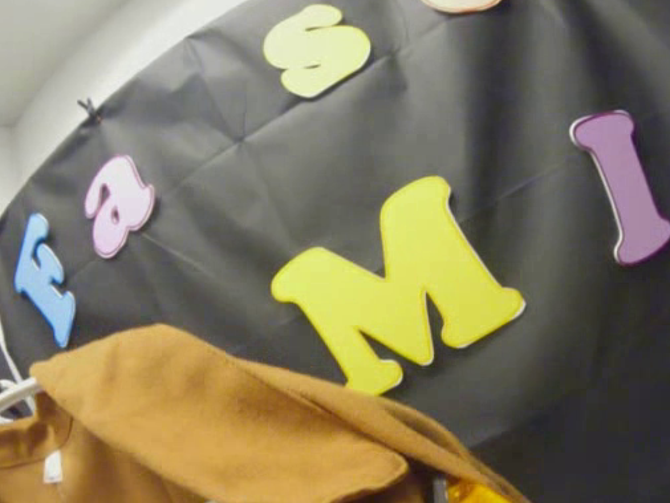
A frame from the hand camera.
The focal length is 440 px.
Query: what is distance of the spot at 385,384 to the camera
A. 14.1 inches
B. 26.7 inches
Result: B. 26.7 inches
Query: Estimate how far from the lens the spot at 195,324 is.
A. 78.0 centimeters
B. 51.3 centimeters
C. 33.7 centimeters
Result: A. 78.0 centimeters
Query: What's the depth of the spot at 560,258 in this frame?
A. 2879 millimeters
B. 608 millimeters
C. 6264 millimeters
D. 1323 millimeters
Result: B. 608 millimeters
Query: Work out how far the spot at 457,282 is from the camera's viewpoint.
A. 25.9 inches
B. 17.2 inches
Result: A. 25.9 inches
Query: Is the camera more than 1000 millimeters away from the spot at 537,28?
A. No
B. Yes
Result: A. No
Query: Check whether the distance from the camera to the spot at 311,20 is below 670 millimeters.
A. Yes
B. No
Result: B. No
